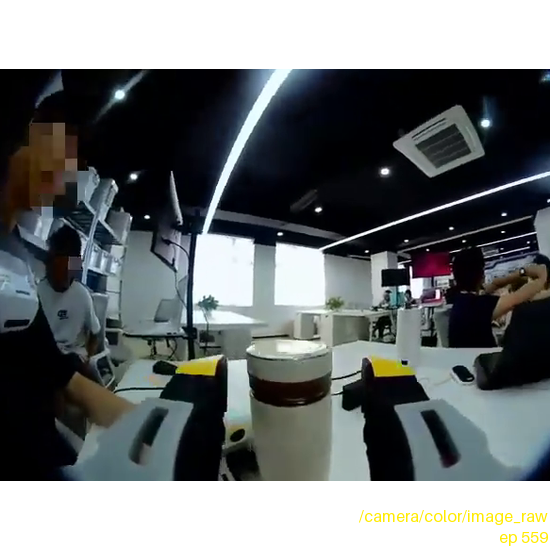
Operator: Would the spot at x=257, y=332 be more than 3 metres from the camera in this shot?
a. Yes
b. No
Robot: a
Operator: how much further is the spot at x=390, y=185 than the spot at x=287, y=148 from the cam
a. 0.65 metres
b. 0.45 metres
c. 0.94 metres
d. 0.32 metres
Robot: b
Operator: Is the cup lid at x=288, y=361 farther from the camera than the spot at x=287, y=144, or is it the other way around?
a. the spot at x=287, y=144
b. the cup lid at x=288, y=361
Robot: a
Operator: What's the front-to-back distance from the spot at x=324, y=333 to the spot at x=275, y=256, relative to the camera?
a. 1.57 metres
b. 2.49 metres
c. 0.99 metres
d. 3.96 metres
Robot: a
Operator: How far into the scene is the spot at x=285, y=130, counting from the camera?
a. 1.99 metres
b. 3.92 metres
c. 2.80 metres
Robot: a
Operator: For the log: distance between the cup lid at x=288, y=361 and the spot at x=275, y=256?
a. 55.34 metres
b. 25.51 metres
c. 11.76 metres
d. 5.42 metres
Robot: d
